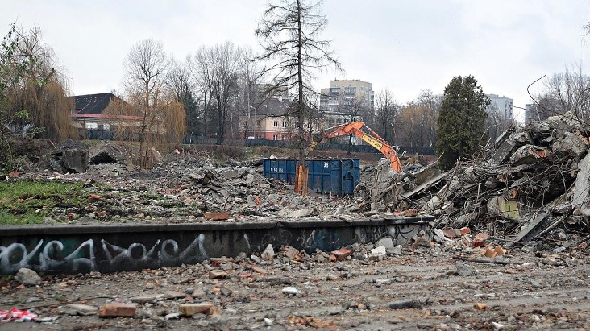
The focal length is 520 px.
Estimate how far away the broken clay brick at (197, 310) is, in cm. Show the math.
Edge pixels: (179, 309), (216, 309)
Real size ≈ 34.1 cm
Size in pixels = 216 − 179 = 37 px
Distance from the camera = focal length × real size / size in pixels = 520 × 34.1 / 37 = 479.2 cm
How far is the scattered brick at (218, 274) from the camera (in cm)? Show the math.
Edge pixels: (207, 274), (228, 274)
Real size ≈ 25.1 cm
Size in pixels = 228 − 207 = 21 px
Distance from the camera = focal length × real size / size in pixels = 520 × 25.1 / 21 = 621.5 cm
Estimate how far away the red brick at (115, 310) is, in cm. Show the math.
Edge pixels: (98, 310), (136, 309)
Real size ≈ 33.7 cm
Size in pixels = √((136 − 98)² + (310 − 309)²) = 38 px
Distance from the camera = focal length × real size / size in pixels = 520 × 33.7 / 38 = 461.2 cm
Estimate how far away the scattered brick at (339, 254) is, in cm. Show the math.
Edge pixels: (329, 257), (351, 251)
Real size ≈ 36.0 cm
Size in pixels = √((351 − 329)² + (257 − 251)²) = 23 px
Distance from the camera = focal length × real size / size in pixels = 520 × 36.0 / 23 = 813.9 cm
